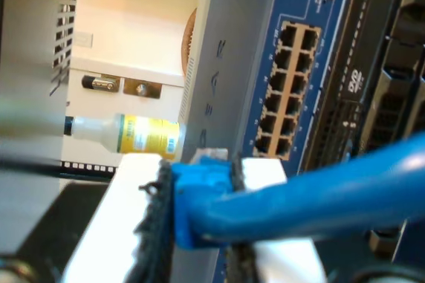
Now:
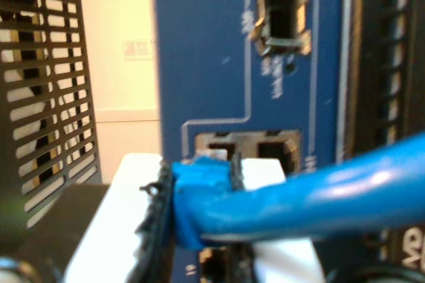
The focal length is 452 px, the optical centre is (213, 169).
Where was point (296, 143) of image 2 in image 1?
[319, 34]
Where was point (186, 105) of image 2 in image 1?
[283, 7]
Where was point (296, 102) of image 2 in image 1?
[323, 16]
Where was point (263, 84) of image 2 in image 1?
[314, 5]
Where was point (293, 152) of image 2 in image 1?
[317, 36]
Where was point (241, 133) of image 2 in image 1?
[300, 24]
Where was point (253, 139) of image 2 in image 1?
[304, 27]
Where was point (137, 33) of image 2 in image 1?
out of view
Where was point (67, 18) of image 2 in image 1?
out of view
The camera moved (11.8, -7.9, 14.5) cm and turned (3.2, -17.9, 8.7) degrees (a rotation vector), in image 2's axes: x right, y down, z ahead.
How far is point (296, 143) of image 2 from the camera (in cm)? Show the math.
Same point in image 1: (319, 34)
Lens distortion: small
Without the rotation = (319, 34) rotated by (-3.2, 17.9, -8.7) degrees = (458, 19)
Parallax in x = 458 - 296 = 162 px
Pixels from centre = 458 - 213 = 245 px
Depth = (focal length * move right - pixels from centre * move ahead) / parallax = (452 * 11.8 - 245 * 14.5) / 162 = (5333.6 - 3552.5) / 162 = 1781.1 / 162 = 11.0 cm
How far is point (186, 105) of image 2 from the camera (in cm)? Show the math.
Same point in image 1: (283, 7)
Lens distortion: small
Without the rotation = (283, 7) rotated by (-3.2, 17.9, -8.7) degrees = (410, 1)
Parallax in x = 410 - 186 = 224 px
Pixels from centre = 410 - 213 = 197 px
Depth = (focal length * move right - pixels from centre * move ahead) / parallax = (452 * 11.8 - 197 * 14.5) / 224 = (5333.6 - 2856.5) / 224 = 2477.1 / 224 = 11.1 cm
